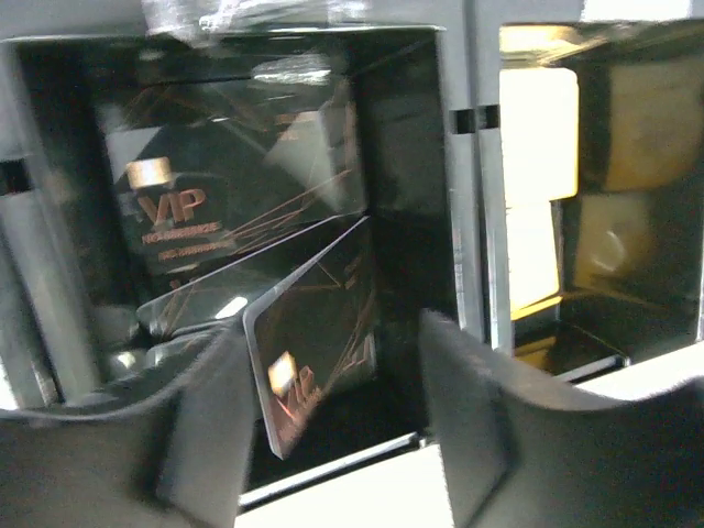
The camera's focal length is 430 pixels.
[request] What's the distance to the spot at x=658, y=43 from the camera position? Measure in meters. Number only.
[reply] 0.173
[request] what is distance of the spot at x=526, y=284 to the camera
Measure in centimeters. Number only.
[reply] 23.7
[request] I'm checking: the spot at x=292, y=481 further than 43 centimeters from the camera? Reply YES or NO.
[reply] NO
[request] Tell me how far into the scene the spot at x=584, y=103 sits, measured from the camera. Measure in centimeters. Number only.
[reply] 20.8
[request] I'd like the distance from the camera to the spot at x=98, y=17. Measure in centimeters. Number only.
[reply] 9.1
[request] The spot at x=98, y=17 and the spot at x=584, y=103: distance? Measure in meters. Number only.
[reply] 0.206
